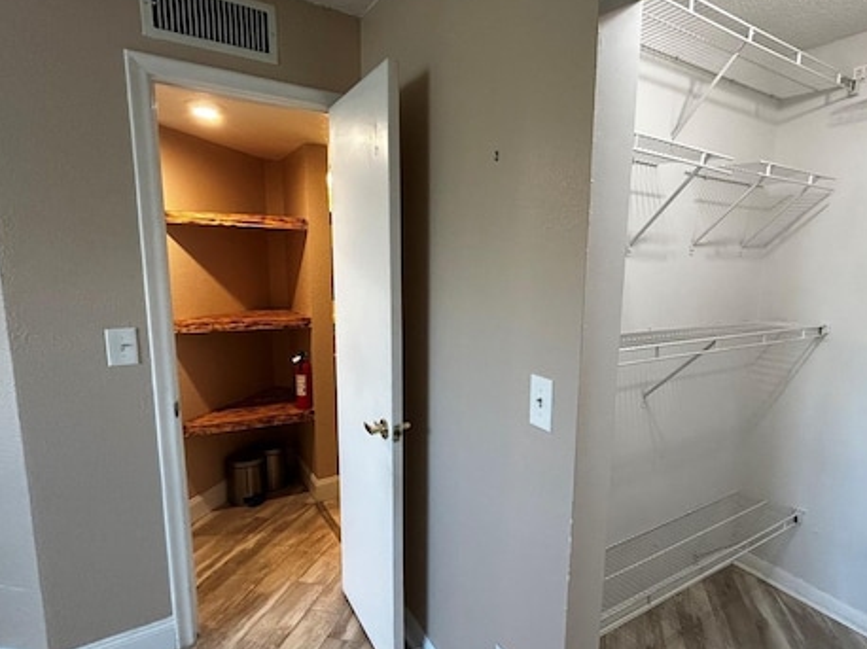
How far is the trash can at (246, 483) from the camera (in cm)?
301.8
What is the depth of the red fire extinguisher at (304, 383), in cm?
297.5
